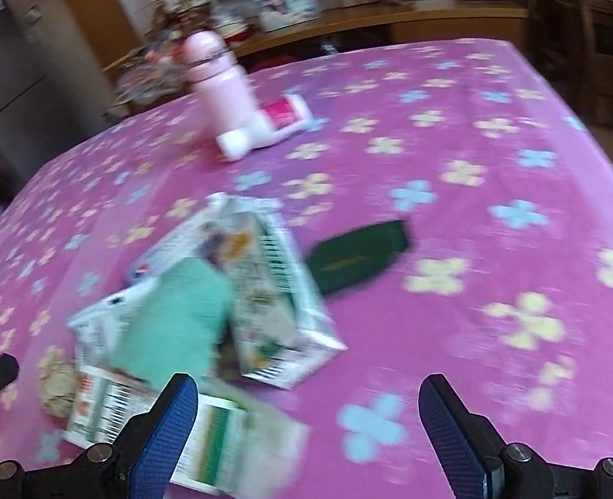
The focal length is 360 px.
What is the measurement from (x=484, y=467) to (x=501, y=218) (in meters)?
0.241

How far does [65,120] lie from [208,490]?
221.0 centimetres

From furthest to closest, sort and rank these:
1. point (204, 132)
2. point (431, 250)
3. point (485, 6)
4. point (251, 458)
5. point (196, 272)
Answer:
point (485, 6) → point (204, 132) → point (431, 250) → point (196, 272) → point (251, 458)

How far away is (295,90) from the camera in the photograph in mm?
579

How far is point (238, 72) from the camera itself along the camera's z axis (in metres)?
0.417

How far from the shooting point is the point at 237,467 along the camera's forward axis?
0.542 ft

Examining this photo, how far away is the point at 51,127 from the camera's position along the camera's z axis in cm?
154.4

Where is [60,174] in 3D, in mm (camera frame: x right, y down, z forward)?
(-681, -228, 811)

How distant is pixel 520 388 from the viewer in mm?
167

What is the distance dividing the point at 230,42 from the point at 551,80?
1479 mm

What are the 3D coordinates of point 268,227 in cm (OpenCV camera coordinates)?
(-2.7, -1.6, 25.3)

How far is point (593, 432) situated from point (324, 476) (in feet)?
0.522

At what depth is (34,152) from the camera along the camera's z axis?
1425mm

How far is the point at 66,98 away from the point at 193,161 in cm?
191.7

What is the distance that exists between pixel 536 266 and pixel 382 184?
0.161m

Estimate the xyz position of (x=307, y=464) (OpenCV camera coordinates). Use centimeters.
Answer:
(0.1, 12.1, 17.6)

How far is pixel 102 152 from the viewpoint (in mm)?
758

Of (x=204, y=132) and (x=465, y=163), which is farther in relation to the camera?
(x=204, y=132)

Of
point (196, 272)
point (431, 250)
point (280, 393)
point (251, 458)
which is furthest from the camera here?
point (431, 250)

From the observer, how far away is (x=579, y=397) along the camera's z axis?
0.149 meters

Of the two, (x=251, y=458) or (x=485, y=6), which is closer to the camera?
(x=251, y=458)

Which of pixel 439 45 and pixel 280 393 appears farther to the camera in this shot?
pixel 439 45

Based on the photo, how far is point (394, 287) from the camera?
0.244 m
